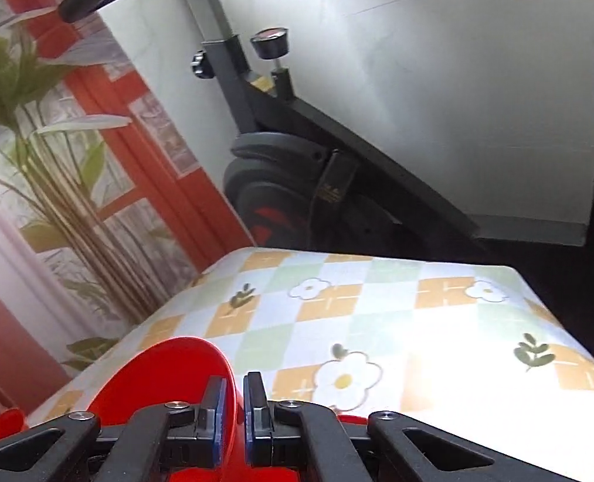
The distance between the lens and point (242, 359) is 39cm.
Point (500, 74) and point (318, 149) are 35cm apart.
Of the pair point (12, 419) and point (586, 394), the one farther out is point (12, 419).
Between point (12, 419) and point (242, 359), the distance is 29cm.
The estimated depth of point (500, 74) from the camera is 65cm.
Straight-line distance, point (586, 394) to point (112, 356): 52cm.
